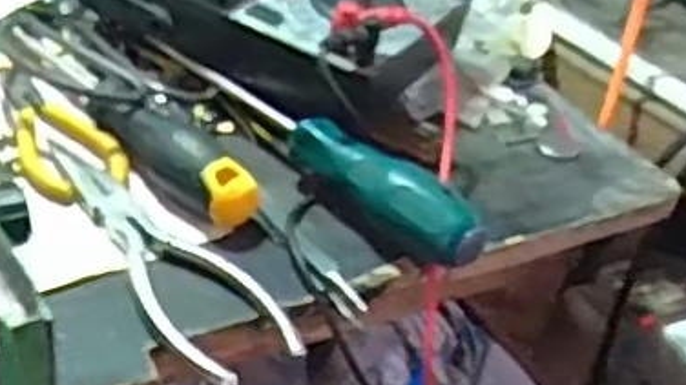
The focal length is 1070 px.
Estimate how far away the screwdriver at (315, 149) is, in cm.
46.5
